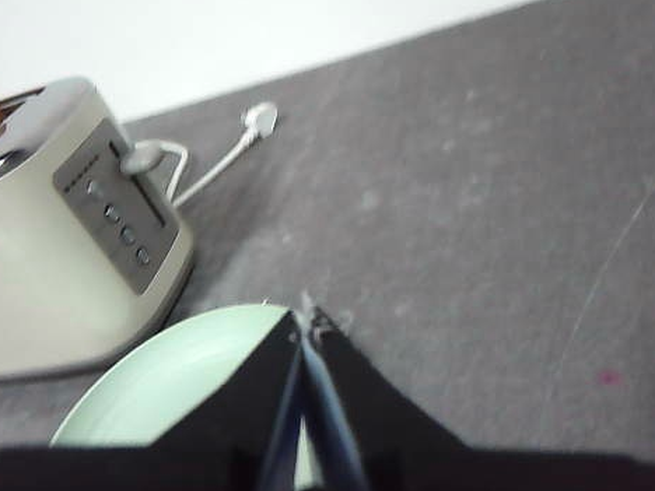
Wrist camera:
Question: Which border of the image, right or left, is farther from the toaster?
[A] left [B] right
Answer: [B]

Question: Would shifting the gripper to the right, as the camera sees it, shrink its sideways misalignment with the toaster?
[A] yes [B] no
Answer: [B]

